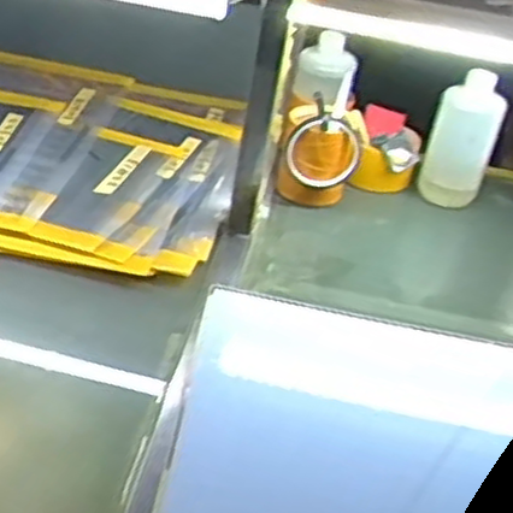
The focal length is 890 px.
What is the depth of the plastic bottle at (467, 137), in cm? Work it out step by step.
Endpoints: (486, 69), (439, 206)
Physical size ≈ 19.1 cm
Apparent size = √((486 − 439)² + (206 − 69)²) = 145 px
Depth = focal length × physical size / apparent size = 890 × 19.1 / 145 = 117.2 cm
